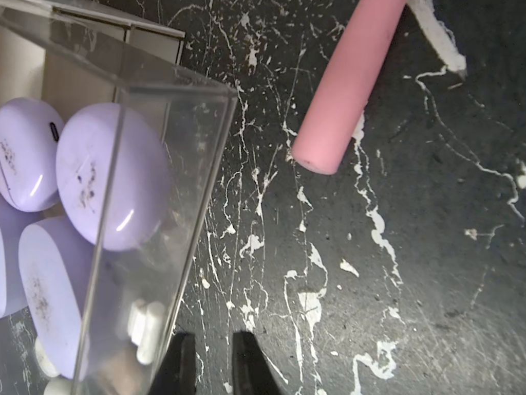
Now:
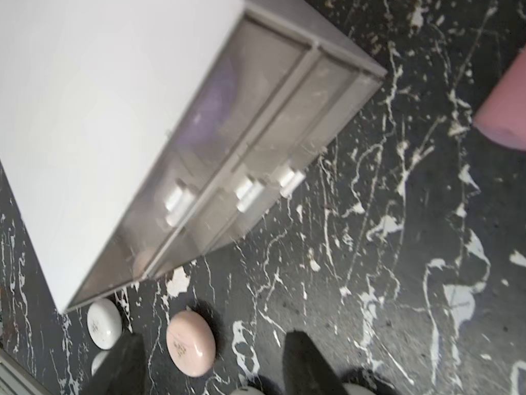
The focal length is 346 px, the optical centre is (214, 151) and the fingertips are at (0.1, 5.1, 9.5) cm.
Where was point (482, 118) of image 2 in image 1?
[295, 148]
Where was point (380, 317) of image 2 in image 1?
[257, 325]
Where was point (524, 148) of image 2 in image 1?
[327, 173]
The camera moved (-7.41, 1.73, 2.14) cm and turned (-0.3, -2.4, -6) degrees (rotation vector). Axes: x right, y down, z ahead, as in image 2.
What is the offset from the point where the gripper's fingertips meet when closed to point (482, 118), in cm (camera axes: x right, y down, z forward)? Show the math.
Same point in image 1: (295, 148)
Lens distortion: small
Without the rotation = (295, 148) rotated by (0.3, 2.4, 6) degrees = (310, 155)
Disparity in x = 310 - 482 = -172 px
Pixels from centre = 310 - 214 = 96 px
Depth = (focal length * move right - pixels from centre * move ahead) / disparity = (346 * (-7.41) - 96 * 2.14) / (-172) = (-2563.86 - 205.44) / (-172) = -2769.3 / (-172) = 16.1 cm
Right of the camera = (x - centre x) * depth / focal length = (482 - 214) * 16.1 / 346 = 12.5 cm
Down from the camera = (y - centre y) * depth / focal length = (118 - 151) * 16.1 / 346 = -1.5 cm
From the fingertips = (right, down, depth) - fingertips = (12.5, -1.5, 16.1) - (0.1, 5.1, 9.5) = (12.4, -6.6, 6.6) cm
Would closing now pinch that exact spot? no
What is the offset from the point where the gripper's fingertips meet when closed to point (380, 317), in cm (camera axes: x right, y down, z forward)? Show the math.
Same point in image 1: (257, 325)
Lens distortion: small
Without the rotation = (257, 325) rotated by (0.3, 2.4, 6) degrees = (253, 328)
Disparity in x = 253 - 380 = -127 px
Pixels from centre = 253 - 214 = 39 px
Depth = (focal length * move right - pixels from centre * move ahead) / disparity = (346 * (-7.41) - 39 * 2.14) / (-127) = (-2563.86 - 83.46) / (-127) = -2647.32 / (-127) = 20.8 cm
Right of the camera: about 10.0 cm
Down from the camera: about 9.3 cm
From the fingertips = (right, down, depth) - fingertips = (10.0, 9.3, 20.8) - (0.1, 5.1, 9.5) = (9.9, 4.2, 11.3) cm
Would closing now pinch that exact spot? no
